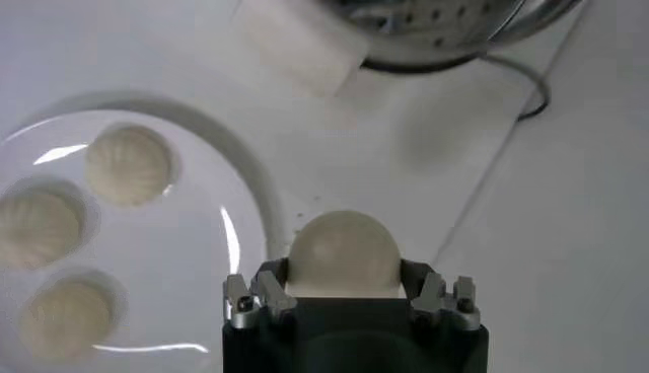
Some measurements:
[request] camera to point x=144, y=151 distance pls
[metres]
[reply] 0.389
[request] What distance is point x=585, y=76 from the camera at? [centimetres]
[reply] 51.6
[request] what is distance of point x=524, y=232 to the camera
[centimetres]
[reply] 53.8
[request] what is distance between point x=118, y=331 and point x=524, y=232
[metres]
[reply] 0.611
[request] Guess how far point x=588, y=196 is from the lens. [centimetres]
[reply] 55.7
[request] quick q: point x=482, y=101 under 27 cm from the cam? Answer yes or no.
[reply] No
